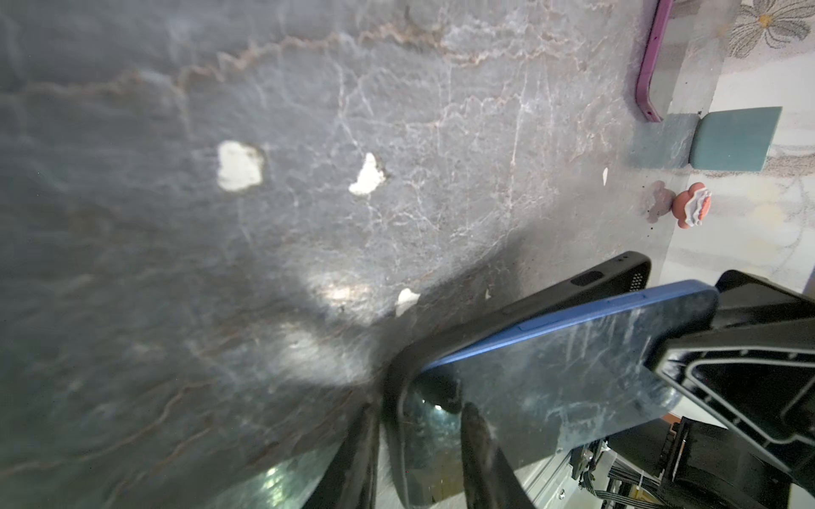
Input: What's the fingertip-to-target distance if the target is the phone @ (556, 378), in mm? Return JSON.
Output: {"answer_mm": 56}
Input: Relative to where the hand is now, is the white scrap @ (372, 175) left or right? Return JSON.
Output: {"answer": "left"}
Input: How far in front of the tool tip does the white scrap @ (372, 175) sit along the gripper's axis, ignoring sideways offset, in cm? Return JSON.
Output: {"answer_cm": 1.5}
